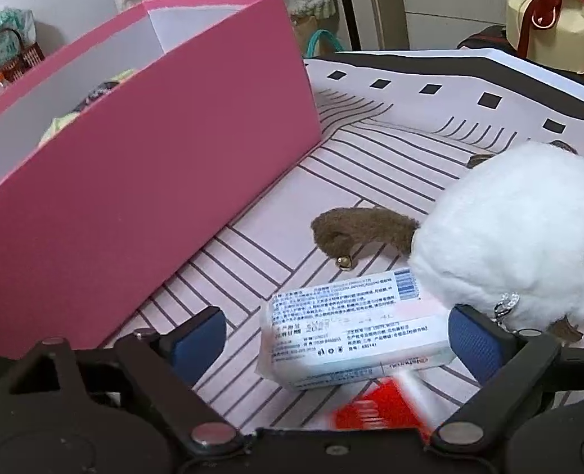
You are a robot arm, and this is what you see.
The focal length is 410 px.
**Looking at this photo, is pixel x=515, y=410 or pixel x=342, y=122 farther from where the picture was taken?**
pixel x=342, y=122

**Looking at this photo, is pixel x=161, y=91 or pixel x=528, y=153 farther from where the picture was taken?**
pixel x=161, y=91

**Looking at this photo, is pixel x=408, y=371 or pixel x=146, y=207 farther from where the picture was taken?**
pixel x=146, y=207

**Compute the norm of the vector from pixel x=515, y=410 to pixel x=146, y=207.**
approximately 19.4 cm

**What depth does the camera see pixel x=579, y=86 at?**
approximately 27.6 cm

